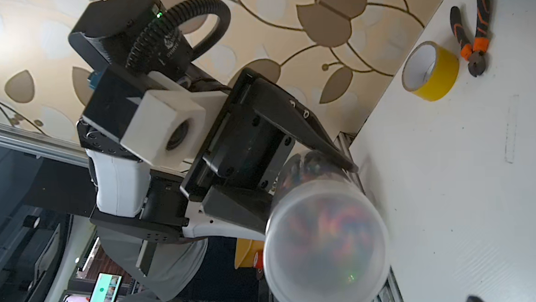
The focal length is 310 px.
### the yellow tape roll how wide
About 9.6 cm.

